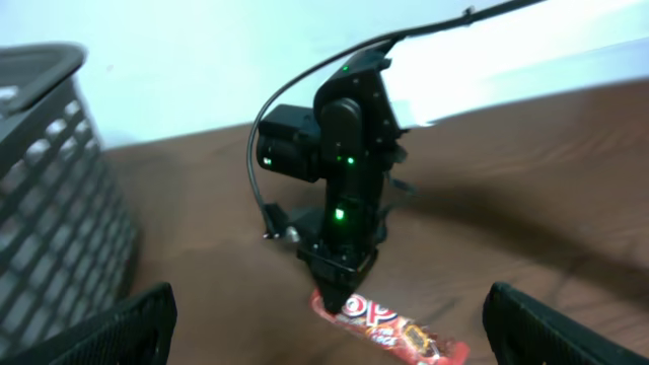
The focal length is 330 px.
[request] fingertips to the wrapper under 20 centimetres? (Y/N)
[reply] N
